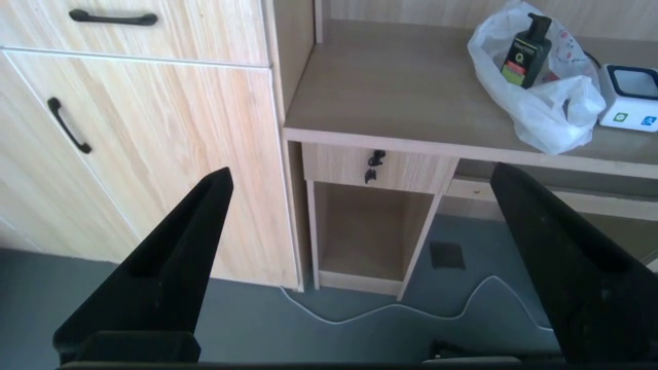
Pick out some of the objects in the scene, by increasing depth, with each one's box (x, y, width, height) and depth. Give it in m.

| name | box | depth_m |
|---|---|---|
| wooden cabinet | [0, 0, 269, 67] | 0.477 |
| white plastic bag | [468, 1, 138, 153] | 0.524 |
| white electronic device | [599, 65, 59, 67] | 0.575 |
| wooden cabinet | [7, 51, 291, 236] | 0.628 |
| wooden cabinet | [0, 54, 139, 207] | 0.856 |
| wooden cabinet | [307, 181, 127, 114] | 1.086 |

